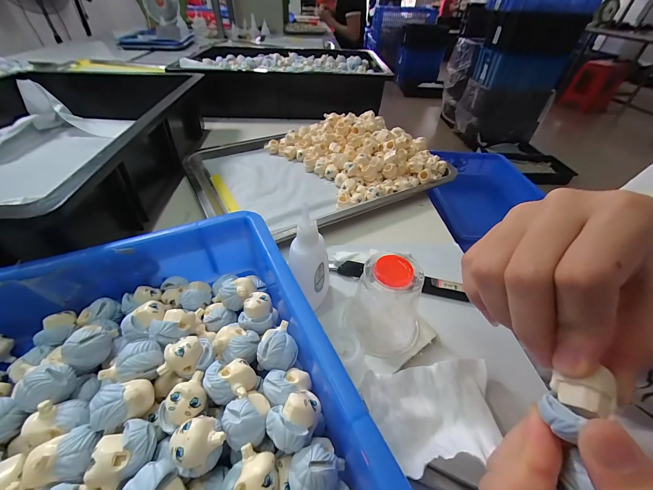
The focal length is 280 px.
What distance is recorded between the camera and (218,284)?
0.234 m

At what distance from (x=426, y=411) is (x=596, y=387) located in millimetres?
100

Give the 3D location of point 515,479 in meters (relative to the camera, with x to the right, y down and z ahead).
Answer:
(0.074, 0.092, 0.110)

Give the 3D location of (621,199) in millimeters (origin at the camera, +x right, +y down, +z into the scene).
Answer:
(117, -18, 111)

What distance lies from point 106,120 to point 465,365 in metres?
0.668

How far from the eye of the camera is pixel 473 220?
81.9 cm

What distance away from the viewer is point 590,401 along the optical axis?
0.108 metres

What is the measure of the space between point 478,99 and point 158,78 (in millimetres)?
2534

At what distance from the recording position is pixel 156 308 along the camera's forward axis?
0.629 ft

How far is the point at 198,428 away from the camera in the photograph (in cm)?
13.0

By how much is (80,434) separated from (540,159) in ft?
9.014

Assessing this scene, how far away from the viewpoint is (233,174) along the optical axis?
41.2cm

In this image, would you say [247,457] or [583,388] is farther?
[247,457]

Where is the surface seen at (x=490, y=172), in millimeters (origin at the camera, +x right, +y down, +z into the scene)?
(463, -203, 789)

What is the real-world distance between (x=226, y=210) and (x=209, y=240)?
0.127m

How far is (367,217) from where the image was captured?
0.349 m

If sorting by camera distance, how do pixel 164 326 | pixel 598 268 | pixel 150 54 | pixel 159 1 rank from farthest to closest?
pixel 159 1, pixel 150 54, pixel 164 326, pixel 598 268

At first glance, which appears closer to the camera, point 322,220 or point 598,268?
point 598,268

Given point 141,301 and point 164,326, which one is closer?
point 164,326

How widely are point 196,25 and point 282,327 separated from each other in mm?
1864

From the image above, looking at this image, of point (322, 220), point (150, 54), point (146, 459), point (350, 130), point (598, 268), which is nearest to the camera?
point (598, 268)

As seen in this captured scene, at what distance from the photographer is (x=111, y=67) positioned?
85.0cm

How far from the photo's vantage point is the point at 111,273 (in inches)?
8.43
